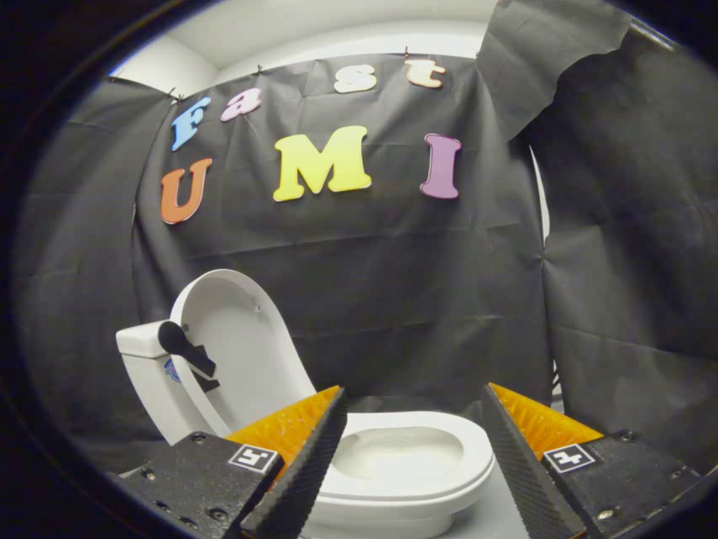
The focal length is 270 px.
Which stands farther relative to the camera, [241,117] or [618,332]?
[241,117]

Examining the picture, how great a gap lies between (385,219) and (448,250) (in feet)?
0.922

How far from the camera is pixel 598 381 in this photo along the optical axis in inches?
17.80

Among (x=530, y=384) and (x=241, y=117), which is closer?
(x=530, y=384)

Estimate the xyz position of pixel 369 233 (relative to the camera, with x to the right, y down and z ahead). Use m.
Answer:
(0.036, -0.160, 1.040)

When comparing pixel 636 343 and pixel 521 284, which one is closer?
pixel 636 343

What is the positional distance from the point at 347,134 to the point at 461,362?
1.217 m

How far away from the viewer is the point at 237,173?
3.496 ft

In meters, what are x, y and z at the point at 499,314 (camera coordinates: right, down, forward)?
(0.559, 0.209, 0.971)

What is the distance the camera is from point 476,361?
1.013 meters

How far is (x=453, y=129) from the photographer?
0.961 metres

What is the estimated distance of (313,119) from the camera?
1.019 m

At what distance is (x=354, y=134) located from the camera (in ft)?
3.273

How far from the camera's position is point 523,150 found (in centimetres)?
79.9

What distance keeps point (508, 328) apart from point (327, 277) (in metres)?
0.768

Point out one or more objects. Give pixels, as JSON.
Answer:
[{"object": "toilet", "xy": [411, 474]}, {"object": "tank", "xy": [143, 342]}]

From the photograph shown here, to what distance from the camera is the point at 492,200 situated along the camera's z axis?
3.018 feet

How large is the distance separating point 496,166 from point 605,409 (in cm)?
104.7
